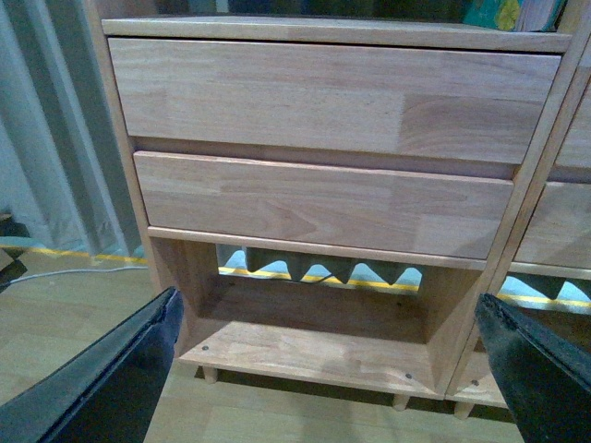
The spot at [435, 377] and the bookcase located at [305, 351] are 277 mm apart.
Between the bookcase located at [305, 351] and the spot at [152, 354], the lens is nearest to the spot at [152, 354].
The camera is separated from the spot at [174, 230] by 609 mm.
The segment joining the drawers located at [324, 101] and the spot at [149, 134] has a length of 255 mm.
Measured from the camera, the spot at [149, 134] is 525 mm away.
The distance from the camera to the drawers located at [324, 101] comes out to 462 mm.
